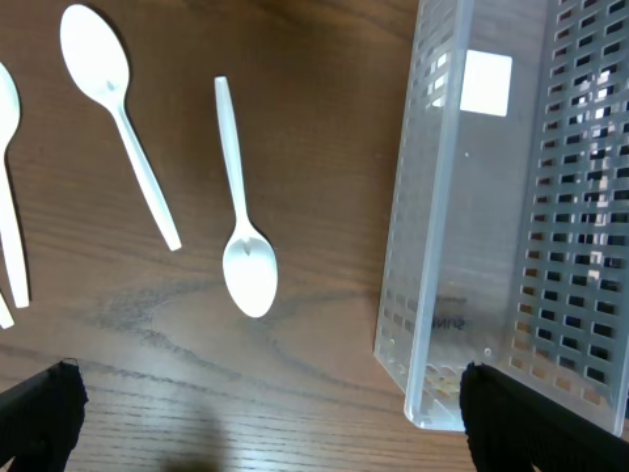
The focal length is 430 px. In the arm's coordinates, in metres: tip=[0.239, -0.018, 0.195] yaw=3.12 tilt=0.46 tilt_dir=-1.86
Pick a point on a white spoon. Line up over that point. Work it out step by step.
White spoon: at (252, 274)
Going straight down, the gripper lands at: (227, 281)
Offset right in the image ≈ 0.017 m
Offset up in the image ≈ 0.005 m
Image right, in the arm's axes = (cos(yaw), sin(yaw)) = (cos(3.12), sin(3.12)) = (-1.000, 0.022)
Image up, in the arm's axes = (-sin(yaw), cos(yaw)) = (-0.022, -1.000)
Move = offset right * image right + offset up * image up = 0.017 * (-1.000, 0.022) + 0.005 * (-0.022, -1.000) = (-0.017, -0.005) m
Target = tip + move = (0.239, -0.018) + (-0.017, -0.005) = (0.222, -0.023) m
Distance to move = sqrt((-0.017)^2 + (-0.005)^2) = 0.018 m
Lined up before the move (within 0.02 m)? 0.018 < 0.02, so yes
